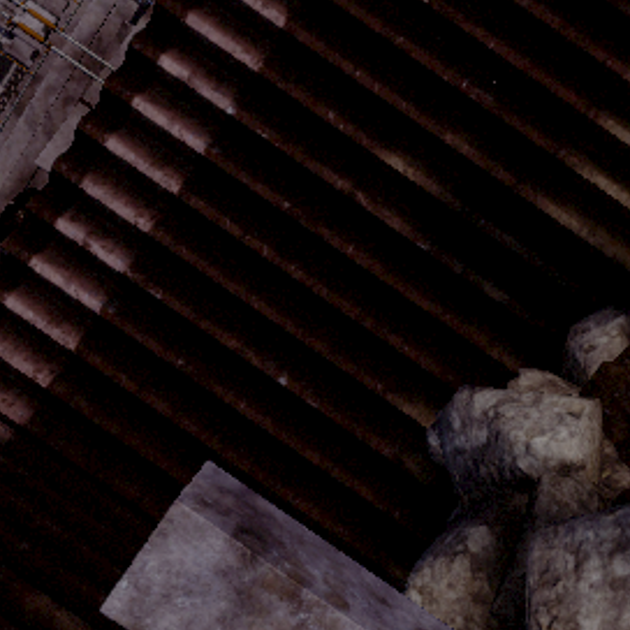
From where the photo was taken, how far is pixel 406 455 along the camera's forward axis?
7.79 metres

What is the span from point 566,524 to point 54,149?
6.71 m

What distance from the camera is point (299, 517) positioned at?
802 cm

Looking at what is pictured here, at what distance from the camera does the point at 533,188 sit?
24.4ft

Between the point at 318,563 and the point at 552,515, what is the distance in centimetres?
231

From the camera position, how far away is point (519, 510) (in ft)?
17.6

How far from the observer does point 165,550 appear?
317 cm

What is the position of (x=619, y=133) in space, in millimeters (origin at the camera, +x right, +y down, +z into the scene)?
(3043, -1806, 7305)

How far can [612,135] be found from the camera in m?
7.32

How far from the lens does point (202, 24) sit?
24.8 feet

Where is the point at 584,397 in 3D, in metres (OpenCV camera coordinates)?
(2.17, 0.66, 5.88)

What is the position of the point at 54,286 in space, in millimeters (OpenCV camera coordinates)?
(-2752, -300, 7955)

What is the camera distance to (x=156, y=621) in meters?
3.20

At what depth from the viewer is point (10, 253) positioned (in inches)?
313
